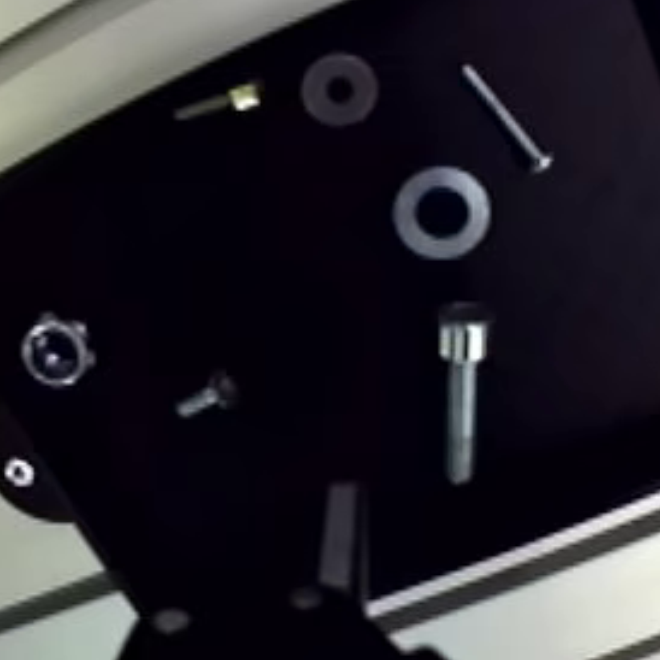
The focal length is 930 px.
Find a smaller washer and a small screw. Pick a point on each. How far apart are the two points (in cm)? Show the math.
Smaller washer: at (444, 179), depth ~ 22.0 cm
Small screw: at (540, 160), depth ~ 21.5 cm
Difference in the image plane ~ 2.3 cm
Depth difference = 22.0 - 21.5 = 0.5 cm
Distance = sqrt(difference in the image plane**2 + depth difference**2) = sqrt(2.3**2 + 0.5**2) = 2.4 cm
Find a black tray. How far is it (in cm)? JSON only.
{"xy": [186, 232], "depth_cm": 22.5}
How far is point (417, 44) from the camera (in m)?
0.206
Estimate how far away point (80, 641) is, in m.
0.290
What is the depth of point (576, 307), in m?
0.238
